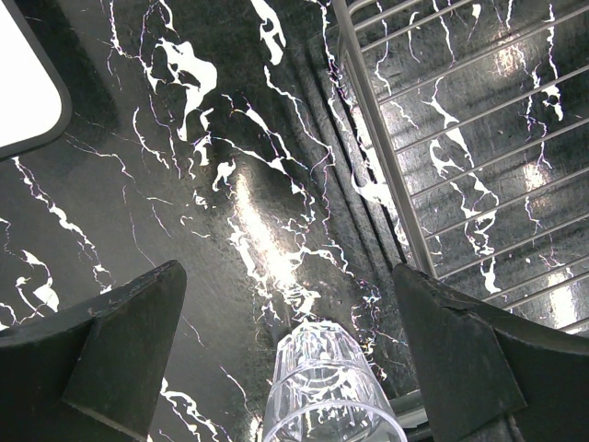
the spot at pixel (22, 59) distance from viewpoint	178mm
estimated 3D distance, the cup at (322, 388) to the spot at pixel (350, 308)	78mm
the spot at pixel (350, 308) vs the cup at (322, 388) nearer camera	the cup at (322, 388)
the spot at pixel (110, 365) depth (from camera)	89mm
the spot at pixel (124, 296) depth value	102mm
camera range to the spot at pixel (302, 98)	222mm
the spot at pixel (22, 59) → the spot at pixel (124, 296) length	156mm
depth of the spot at pixel (462, 95)	226mm
